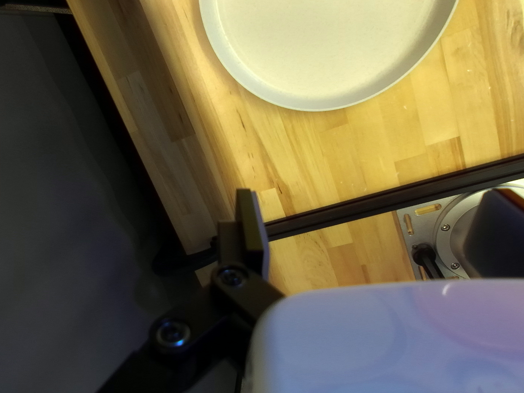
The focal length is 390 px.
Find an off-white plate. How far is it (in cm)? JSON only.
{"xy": [316, 54], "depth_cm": 41.7}
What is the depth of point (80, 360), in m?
0.453
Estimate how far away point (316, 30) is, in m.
0.408
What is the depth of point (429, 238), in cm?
47.4
